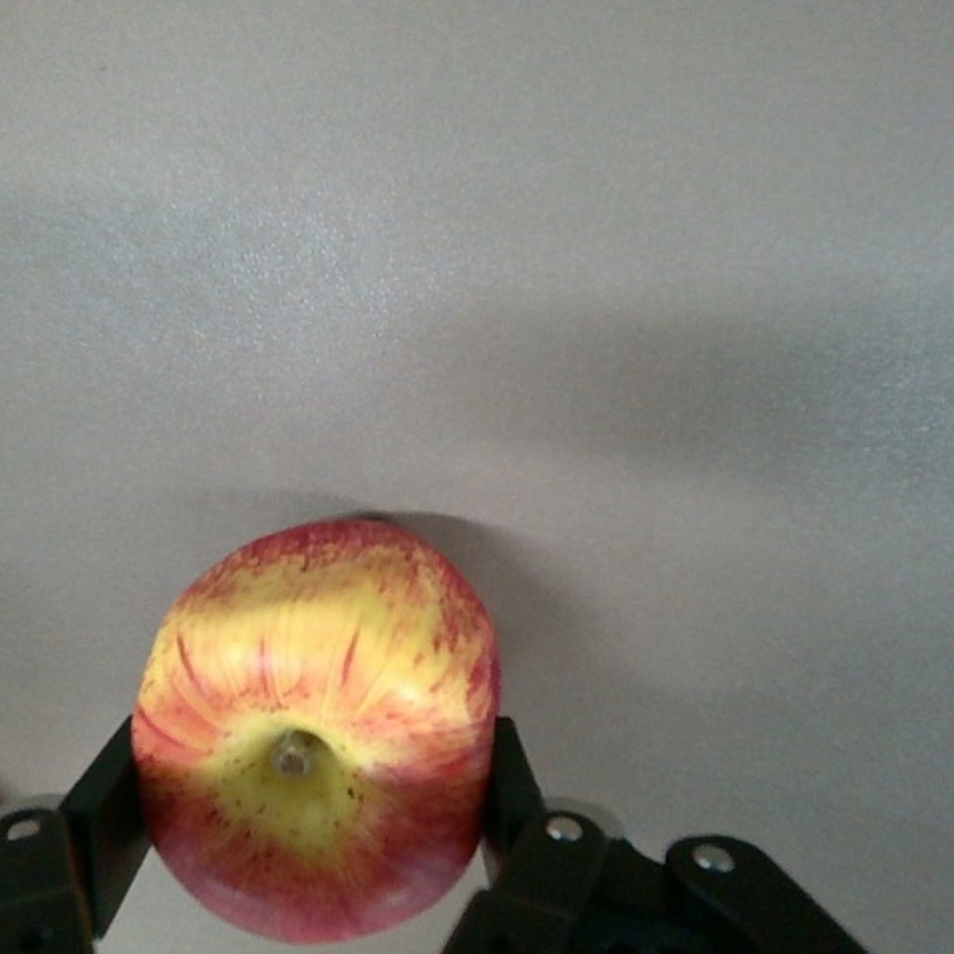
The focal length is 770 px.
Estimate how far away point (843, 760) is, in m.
0.164
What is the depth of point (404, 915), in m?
0.130
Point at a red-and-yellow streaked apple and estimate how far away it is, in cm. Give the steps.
Position in the image: (317, 706)
Endpoints: (134, 730), (491, 730)
Apparent span = 491 - 134 = 357 px
Physical span ≈ 6.2 cm
Distance from the camera = focal length · physical span / apparent span = 770 · 6.2 / 357 = 13.4 cm
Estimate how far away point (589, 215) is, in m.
0.155
